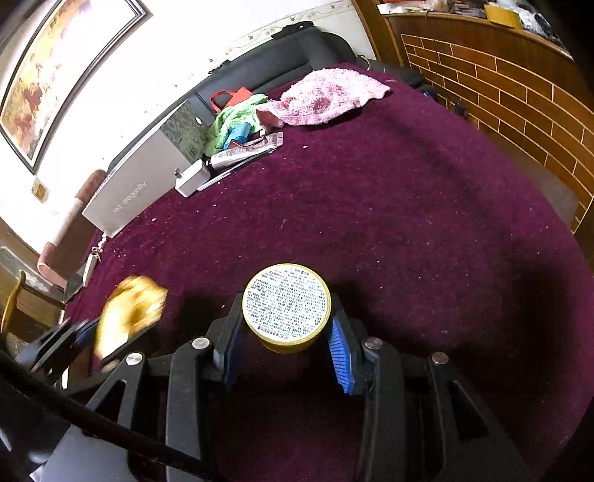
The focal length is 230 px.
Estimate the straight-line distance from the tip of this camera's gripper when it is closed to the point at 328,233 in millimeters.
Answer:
58

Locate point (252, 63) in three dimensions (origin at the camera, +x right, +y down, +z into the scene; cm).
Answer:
(-18.4, -98.7, 95.9)

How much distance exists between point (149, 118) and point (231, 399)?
1.72m

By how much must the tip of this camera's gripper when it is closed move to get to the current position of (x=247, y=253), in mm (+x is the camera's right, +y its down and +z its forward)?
(-31, -29, 51)

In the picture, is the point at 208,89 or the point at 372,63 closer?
the point at 372,63

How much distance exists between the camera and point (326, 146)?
0.21 meters

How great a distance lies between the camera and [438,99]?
0.64 meters

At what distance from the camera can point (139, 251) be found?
0.948ft

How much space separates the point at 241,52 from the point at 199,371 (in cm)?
155.1

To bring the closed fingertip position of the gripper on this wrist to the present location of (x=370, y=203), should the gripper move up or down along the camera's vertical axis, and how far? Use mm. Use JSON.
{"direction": "up", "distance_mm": 64}

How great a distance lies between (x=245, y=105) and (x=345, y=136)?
251mm

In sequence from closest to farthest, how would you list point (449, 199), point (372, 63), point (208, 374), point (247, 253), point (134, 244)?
point (208, 374) → point (449, 199) → point (247, 253) → point (134, 244) → point (372, 63)

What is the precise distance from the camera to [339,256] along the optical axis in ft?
0.46

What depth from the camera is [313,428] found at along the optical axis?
0.09 meters

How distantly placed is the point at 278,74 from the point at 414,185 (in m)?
1.24

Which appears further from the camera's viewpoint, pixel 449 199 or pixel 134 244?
pixel 134 244

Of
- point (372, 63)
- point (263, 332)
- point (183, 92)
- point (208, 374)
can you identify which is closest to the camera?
point (208, 374)

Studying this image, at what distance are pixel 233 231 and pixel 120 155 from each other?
1.62 m

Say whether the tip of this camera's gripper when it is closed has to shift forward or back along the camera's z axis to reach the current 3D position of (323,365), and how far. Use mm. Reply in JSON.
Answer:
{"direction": "back", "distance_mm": 22}

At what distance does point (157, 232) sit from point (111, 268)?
5.91 inches

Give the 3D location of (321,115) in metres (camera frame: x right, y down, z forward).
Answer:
(0.040, -0.143, 0.223)

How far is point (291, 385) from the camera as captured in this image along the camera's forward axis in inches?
4.23

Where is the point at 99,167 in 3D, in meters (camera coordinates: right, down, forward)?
(-1.537, -0.631, 1.343)

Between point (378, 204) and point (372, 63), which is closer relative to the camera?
point (378, 204)

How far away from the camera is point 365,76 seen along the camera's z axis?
216 millimetres

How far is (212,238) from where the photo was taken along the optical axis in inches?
8.41

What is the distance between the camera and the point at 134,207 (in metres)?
0.35
